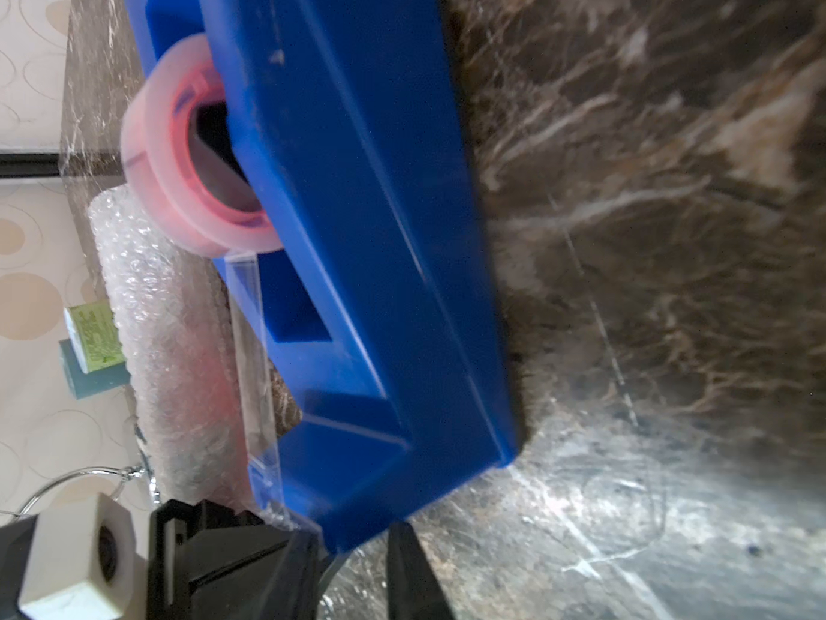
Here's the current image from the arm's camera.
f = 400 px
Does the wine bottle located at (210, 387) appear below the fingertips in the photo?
No.
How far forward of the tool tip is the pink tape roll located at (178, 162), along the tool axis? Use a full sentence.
The gripper's remaining advance to be level with the pink tape roll located at (178, 162) is 29 millimetres.
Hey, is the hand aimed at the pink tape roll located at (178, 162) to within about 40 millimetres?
no
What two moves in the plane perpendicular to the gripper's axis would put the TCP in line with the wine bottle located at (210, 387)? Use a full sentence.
To line the gripper up with the wine bottle located at (210, 387) in its own frame, it should move 91 millimetres left and 62 millimetres down.
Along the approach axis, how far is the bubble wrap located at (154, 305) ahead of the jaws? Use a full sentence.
For the fingertips to be even with the bubble wrap located at (154, 305), the arm must advance 153 millimetres.
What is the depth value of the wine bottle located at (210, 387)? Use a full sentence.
The wine bottle located at (210, 387) has a depth from the camera of 251 millimetres.
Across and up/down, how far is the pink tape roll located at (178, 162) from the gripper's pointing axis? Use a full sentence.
To center the pink tape roll located at (178, 162) on the tool axis, the gripper moves 39 millimetres left and 76 millimetres up.
